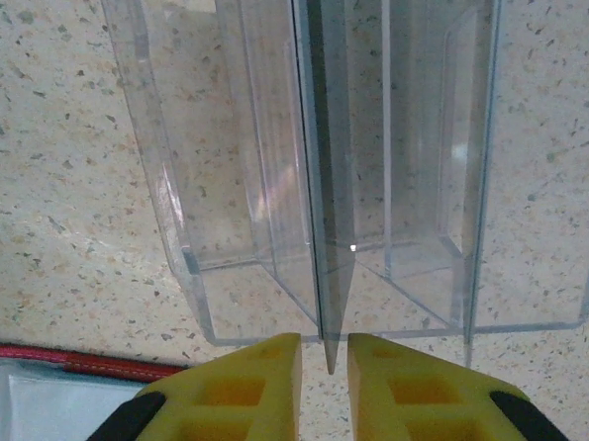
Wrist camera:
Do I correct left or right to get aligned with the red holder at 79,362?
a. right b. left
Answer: b
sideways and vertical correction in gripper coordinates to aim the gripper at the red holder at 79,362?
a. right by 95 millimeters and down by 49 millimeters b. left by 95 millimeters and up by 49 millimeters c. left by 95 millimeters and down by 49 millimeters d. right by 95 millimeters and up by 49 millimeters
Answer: c
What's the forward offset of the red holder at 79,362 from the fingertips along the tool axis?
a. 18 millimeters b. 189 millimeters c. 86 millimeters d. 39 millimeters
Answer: d
